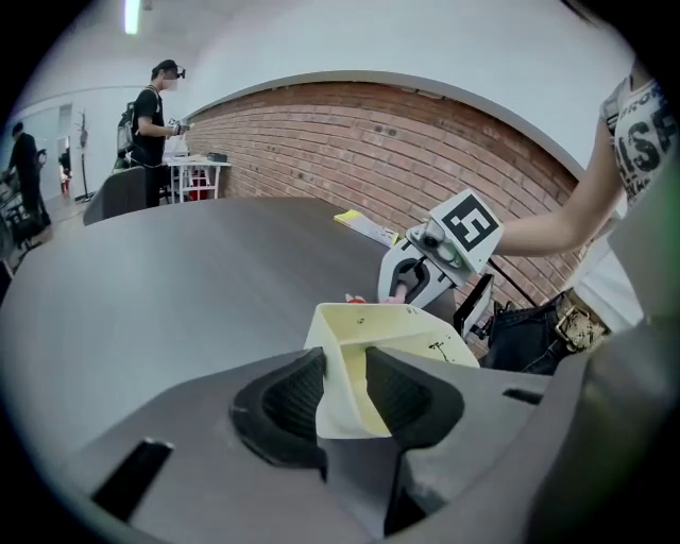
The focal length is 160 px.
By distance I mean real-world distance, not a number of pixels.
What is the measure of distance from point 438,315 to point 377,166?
0.696m

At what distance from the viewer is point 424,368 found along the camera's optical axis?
0.245 feet

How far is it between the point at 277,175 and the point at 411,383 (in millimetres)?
1289

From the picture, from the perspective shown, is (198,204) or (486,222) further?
(198,204)

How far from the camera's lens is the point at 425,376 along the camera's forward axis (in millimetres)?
67

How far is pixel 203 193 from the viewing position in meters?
1.623

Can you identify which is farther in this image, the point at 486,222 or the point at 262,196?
the point at 262,196

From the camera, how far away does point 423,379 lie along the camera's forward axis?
65mm

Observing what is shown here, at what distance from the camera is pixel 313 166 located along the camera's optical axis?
2.786 ft

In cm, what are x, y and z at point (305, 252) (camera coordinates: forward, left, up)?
(36.2, 8.4, 4.0)

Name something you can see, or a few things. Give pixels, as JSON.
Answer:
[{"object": "box", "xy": [395, 338]}]

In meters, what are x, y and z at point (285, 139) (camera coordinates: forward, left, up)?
(0.878, 0.384, 0.880)

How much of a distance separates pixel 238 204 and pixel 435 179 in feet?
2.549

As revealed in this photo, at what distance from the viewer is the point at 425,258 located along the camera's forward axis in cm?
21.5

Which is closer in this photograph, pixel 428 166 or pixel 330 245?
pixel 330 245

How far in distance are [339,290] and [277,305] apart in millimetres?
116

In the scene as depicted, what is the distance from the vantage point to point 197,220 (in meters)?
0.315

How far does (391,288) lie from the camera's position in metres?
0.214
